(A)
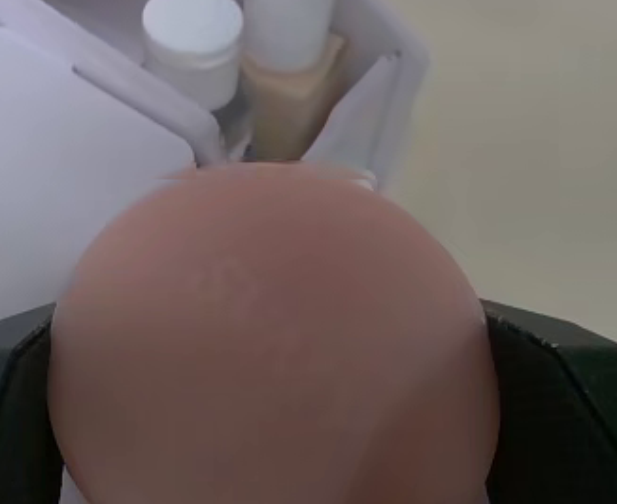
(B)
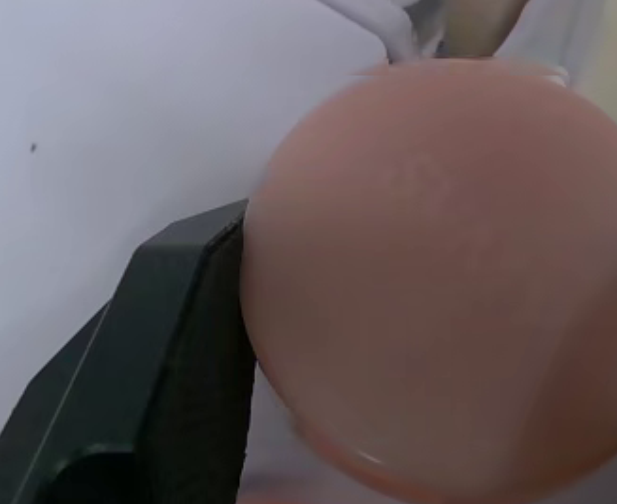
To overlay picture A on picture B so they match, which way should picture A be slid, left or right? right
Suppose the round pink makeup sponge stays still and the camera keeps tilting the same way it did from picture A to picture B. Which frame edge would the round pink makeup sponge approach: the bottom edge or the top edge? the top edge
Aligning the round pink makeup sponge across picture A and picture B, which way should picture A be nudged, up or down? up
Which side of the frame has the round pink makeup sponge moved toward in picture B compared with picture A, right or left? right
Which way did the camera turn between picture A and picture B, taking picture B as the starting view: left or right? right
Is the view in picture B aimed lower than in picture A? yes
